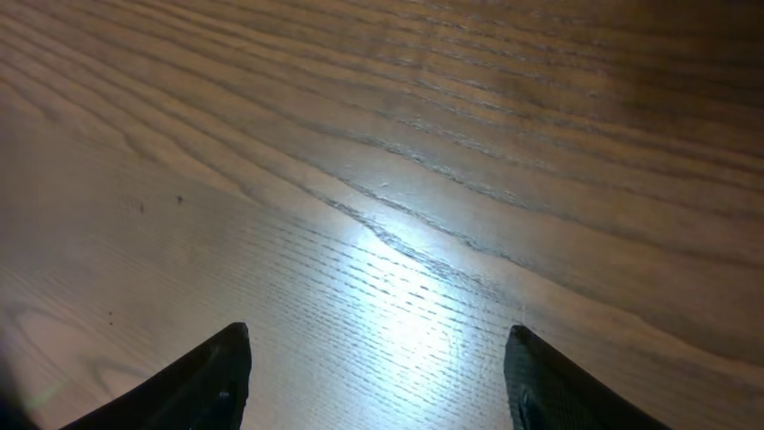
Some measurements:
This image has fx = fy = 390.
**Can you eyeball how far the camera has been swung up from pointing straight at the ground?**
Around 28°.

